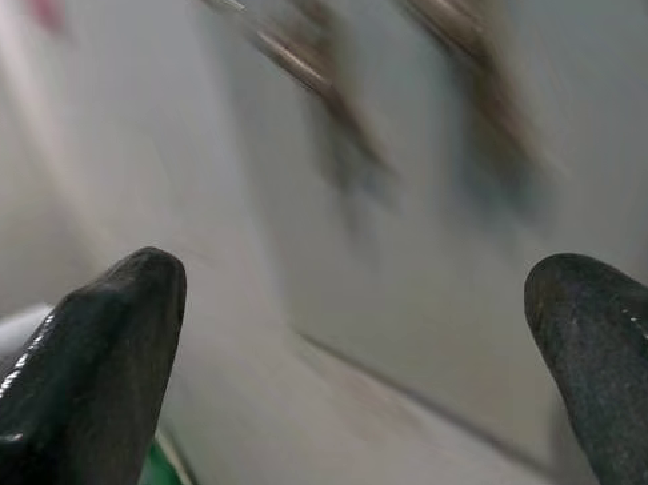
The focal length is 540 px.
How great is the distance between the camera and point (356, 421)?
0.937 feet

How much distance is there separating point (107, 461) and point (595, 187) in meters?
0.099

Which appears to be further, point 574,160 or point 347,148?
point 347,148

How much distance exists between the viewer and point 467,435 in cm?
19.2

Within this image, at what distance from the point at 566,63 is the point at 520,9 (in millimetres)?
14

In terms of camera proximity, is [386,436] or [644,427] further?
[386,436]

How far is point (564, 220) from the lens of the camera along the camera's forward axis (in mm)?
116

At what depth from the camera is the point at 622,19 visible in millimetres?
91

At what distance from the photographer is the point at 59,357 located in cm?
6.2

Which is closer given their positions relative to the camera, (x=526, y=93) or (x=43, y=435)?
(x=43, y=435)

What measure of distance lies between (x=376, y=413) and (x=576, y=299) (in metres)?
0.191

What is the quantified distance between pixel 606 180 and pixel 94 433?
0.325 feet

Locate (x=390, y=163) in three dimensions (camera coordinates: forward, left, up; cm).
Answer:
(16.2, -2.0, 2.4)

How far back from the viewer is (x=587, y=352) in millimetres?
82

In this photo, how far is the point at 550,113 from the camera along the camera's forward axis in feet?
0.356

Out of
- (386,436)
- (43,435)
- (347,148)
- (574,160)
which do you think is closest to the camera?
(43,435)

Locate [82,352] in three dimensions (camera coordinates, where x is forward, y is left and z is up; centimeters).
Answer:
(6.4, 2.9, -1.3)

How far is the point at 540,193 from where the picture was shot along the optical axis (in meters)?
0.118

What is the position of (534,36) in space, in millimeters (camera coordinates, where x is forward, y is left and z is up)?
(105, -41, 40)

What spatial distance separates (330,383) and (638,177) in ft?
0.738

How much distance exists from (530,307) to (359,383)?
0.174 m

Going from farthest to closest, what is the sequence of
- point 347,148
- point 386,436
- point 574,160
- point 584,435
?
point 386,436 → point 347,148 → point 574,160 → point 584,435

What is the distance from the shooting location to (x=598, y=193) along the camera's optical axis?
0.108 meters
